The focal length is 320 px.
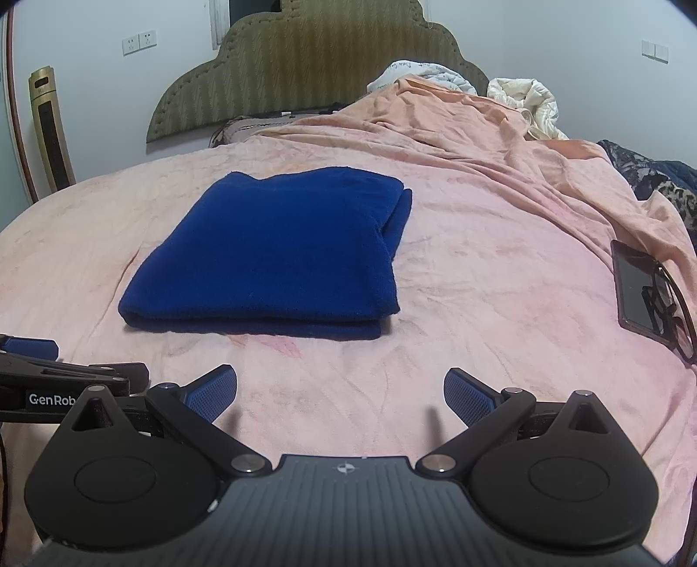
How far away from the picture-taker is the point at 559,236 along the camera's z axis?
30.8cm

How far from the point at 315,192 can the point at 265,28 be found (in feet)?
4.665

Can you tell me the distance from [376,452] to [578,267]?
273 millimetres

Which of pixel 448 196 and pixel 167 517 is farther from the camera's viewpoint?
pixel 448 196

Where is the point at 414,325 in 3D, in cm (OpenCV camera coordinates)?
(4.6, 2.3, 21.4)

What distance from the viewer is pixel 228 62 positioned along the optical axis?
115.5 centimetres

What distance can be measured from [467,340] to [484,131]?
57.2cm

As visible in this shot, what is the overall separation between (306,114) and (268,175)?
1.129 metres

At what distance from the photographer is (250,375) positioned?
0.608 feet

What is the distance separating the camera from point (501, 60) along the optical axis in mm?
1648

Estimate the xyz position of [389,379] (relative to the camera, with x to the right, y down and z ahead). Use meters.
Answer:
(0.026, 0.051, 0.181)

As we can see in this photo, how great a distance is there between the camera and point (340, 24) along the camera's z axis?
1.219 m

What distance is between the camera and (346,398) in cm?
17.3

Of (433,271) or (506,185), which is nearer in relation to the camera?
(433,271)

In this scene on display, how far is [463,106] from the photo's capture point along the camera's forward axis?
64.9 cm

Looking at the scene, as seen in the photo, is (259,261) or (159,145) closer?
(259,261)

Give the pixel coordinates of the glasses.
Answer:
[673, 305]

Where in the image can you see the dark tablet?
(631, 283)

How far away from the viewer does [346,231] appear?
0.844 feet

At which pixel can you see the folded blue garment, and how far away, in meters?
(279, 253), 0.245 meters
